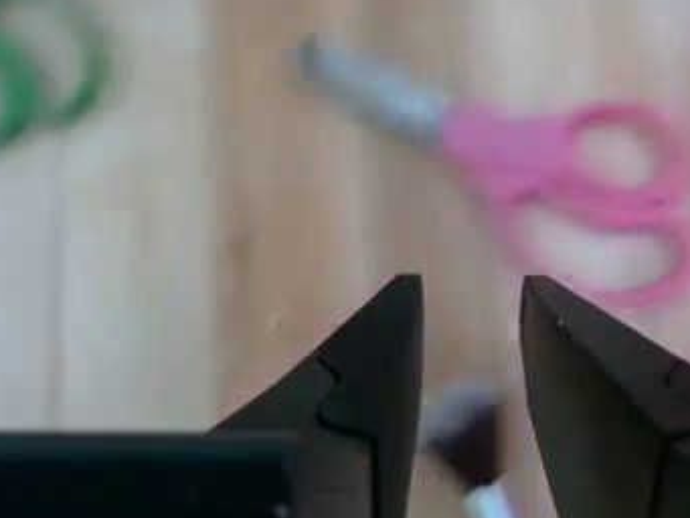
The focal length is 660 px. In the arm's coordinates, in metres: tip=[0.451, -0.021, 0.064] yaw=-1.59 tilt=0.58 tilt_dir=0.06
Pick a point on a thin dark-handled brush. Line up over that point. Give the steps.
Thin dark-handled brush: pixel (462, 417)
Where the gripper would land: (463, 315)
Gap right in the image ≈ -0.001 m
Gap up in the image ≈ -0.025 m
Image right, in the arm's axes = (cos(yaw), sin(yaw)) = (cos(-1.59), sin(-1.59)) = (-0.019, -1.000)
Image up, in the arm's axes = (-sin(yaw), cos(yaw)) = (1.000, -0.019)
Move = gap right × image right + gap up × image up = -0.001 × (-0.019, -1.000) + (-0.025) × (1.000, -0.019) = (-0.025, 0.001) m
New position = tip + move = (0.451, -0.021) + (-0.025, 0.001) = (0.426, -0.020) m
Distance to move = √((-0.025)² + 0.001²) = 0.025 m
Already lined up (within 0.02 m)? 0.025 ≥ 0.02, so no
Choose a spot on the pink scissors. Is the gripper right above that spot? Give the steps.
Pink scissors: pixel (512, 152)
Where the gripper would land: (463, 315)
Gap right in the image ≈ 0.014 m
Gap up in the image ≈ 0.044 m
Image right, in the arm's axes = (cos(yaw), sin(yaw)) = (cos(-1.59), sin(-1.59)) = (-0.019, -1.000)
Image up, in the arm's axes = (-sin(yaw), cos(yaw)) = (1.000, -0.019)
Move = gap right × image right + gap up × image up = 0.014 × (-0.019, -1.000) + 0.044 × (1.000, -0.019) = (0.044, -0.015) m
New position = tip + move = (0.451, -0.021) + (0.044, -0.015) = (0.495, -0.036) m
Distance to move = √(0.044² + (-0.015)²) = 0.046 m
Lined up (within 0.02 m)? 0.046 ≥ 0.02, so no
